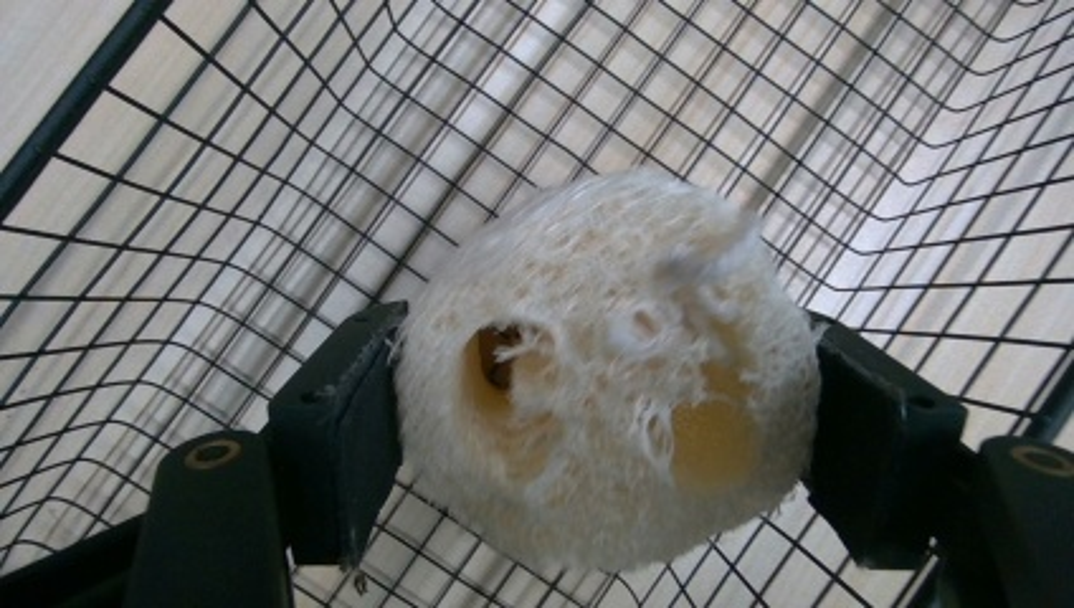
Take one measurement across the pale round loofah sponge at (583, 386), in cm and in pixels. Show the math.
Physical size ≈ 5.9 cm
Opposite edges: (418, 470), (781, 288)
Size in pixels = √((781 − 418)² + (470 − 288)²) = 406 px
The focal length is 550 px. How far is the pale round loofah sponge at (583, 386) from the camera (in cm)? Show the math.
Distance from the camera = focal length × physical size / size in pixels = 550 × 5.9 / 406 = 8.0 cm
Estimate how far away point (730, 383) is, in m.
0.078
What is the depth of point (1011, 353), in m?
0.168
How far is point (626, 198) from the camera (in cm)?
7.8
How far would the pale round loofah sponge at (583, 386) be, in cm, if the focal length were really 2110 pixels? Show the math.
Distance from the camera = focal length × physical size / size in pixels = 2110 × 5.9 / 406 = 30.7 cm
